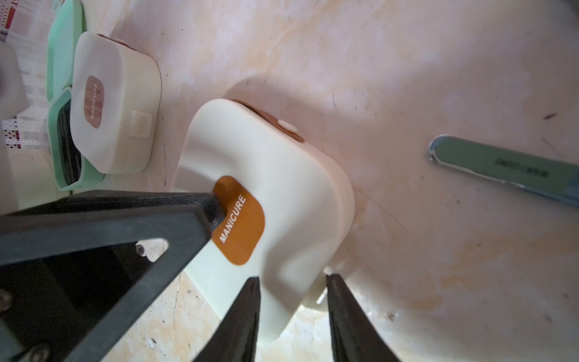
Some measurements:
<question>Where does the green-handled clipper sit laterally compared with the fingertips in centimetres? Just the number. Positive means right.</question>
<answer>8.4</answer>
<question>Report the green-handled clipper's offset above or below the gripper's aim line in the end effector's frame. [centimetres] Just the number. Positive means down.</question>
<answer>-5.9</answer>
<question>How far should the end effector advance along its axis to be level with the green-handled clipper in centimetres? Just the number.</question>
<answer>0.7</answer>
